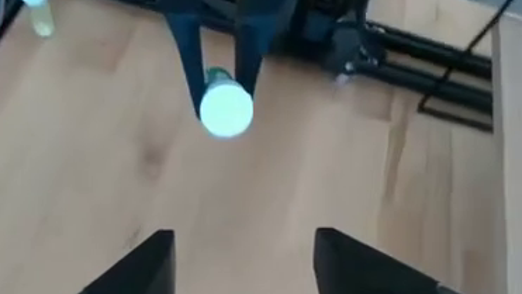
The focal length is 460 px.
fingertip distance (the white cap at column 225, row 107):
133mm
